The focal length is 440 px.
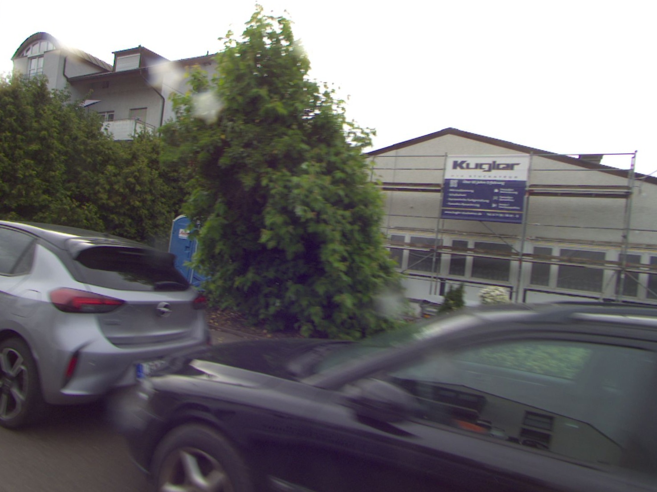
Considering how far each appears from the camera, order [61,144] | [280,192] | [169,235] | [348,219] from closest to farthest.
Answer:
[280,192]
[348,219]
[61,144]
[169,235]

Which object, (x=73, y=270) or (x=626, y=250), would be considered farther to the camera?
(x=626, y=250)

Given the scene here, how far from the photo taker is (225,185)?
22.5 ft

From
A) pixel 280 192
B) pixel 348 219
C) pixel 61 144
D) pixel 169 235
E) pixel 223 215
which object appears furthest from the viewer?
pixel 169 235

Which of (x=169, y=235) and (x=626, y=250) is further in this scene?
(x=169, y=235)

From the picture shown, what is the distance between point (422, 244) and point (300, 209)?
10042mm

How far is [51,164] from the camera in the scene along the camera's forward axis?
37.6 feet

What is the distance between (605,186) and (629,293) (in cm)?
311

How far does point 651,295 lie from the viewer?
13.2 metres

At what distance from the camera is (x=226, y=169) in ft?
21.7

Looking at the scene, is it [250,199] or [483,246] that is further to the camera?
[483,246]

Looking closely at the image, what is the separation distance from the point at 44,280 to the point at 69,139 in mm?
11559

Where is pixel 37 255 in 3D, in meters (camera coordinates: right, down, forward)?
(-2.26, 0.07, 3.24)

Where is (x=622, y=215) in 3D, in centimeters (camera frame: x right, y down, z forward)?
(854, -85, 1357)

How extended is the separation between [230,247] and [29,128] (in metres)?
8.36

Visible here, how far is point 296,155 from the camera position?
19.8ft

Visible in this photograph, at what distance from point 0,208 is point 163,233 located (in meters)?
4.66

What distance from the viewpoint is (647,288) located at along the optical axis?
12330 mm

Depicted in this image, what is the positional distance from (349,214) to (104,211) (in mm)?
9740

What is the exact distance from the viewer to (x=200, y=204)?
7.23 m

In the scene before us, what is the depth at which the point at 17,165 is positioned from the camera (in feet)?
35.0

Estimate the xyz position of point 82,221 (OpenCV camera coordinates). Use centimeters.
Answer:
(-669, -65, 1148)

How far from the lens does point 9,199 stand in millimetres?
10671
